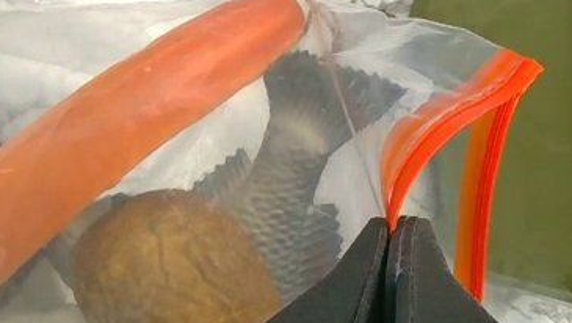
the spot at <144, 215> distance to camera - 0.224 metres
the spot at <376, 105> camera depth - 0.202 metres
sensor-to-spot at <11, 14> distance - 0.336 metres
